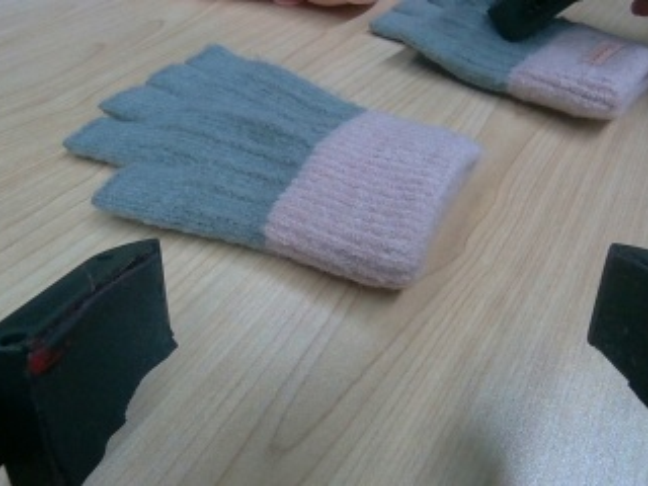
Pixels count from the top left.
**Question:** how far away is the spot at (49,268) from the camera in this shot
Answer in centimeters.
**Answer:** 15.0 centimeters.

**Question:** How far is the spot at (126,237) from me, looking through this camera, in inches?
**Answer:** 6.3 inches.

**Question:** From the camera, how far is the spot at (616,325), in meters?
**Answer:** 0.081 meters.

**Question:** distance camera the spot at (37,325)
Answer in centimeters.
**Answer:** 6.1 centimeters.

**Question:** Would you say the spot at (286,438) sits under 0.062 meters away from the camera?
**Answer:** No.

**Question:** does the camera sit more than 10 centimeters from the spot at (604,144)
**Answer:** Yes.

